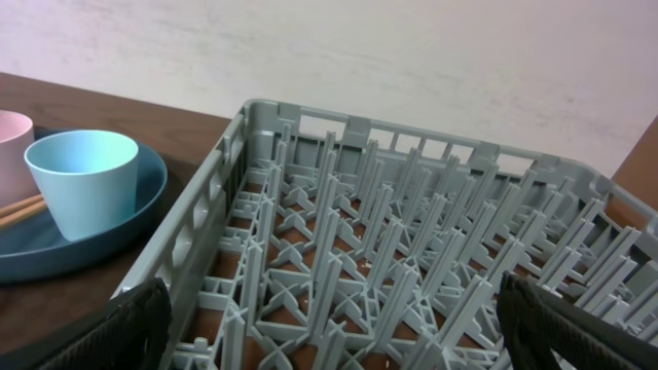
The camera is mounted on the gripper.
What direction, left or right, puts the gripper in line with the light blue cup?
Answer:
left
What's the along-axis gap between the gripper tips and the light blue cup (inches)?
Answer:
8
